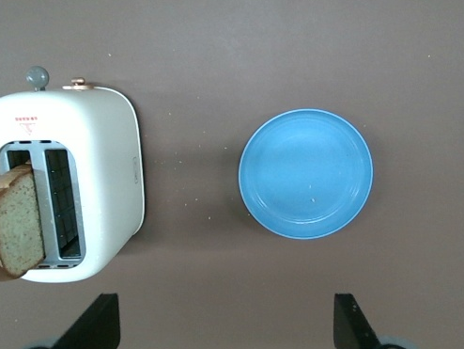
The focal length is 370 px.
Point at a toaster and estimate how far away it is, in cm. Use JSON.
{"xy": [75, 131], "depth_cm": 39.0}
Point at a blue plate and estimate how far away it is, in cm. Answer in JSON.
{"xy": [305, 164], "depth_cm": 55.1}
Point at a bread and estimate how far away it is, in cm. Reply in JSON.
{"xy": [7, 224], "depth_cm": 35.9}
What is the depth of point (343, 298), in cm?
14.3
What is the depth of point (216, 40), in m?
0.523
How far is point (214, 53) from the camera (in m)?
0.526
